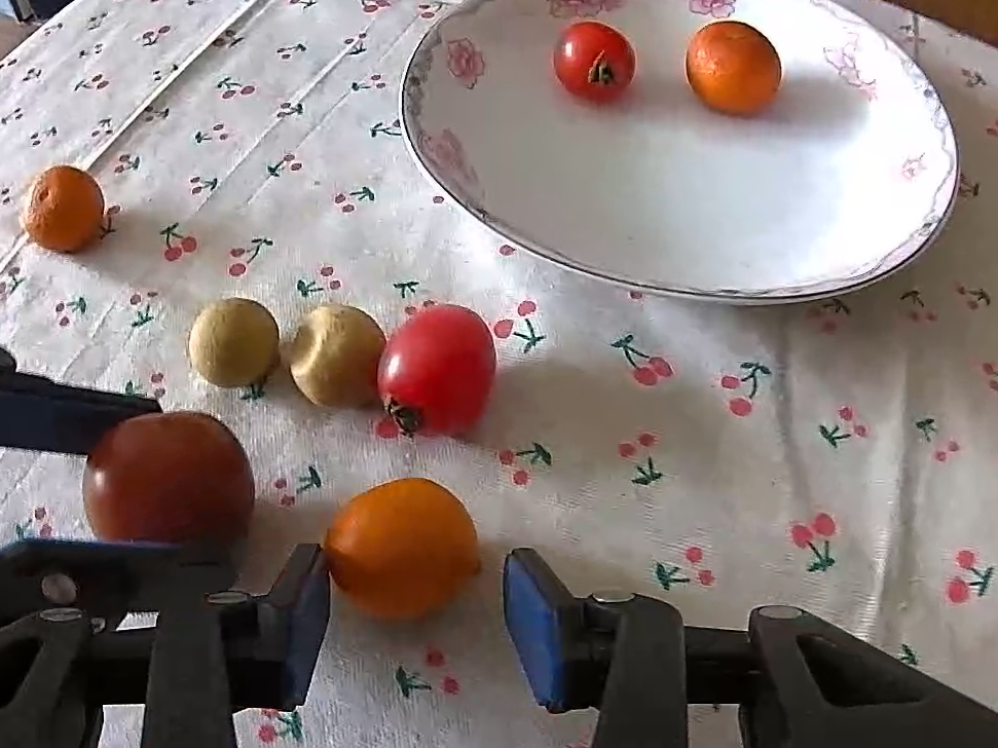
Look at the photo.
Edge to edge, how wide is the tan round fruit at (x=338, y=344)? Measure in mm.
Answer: 24
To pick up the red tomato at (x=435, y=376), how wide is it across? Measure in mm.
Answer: 28
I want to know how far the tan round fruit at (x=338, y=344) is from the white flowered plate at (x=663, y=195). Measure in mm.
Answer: 114
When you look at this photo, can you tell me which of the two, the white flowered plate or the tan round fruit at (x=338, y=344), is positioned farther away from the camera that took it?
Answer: white flowered plate
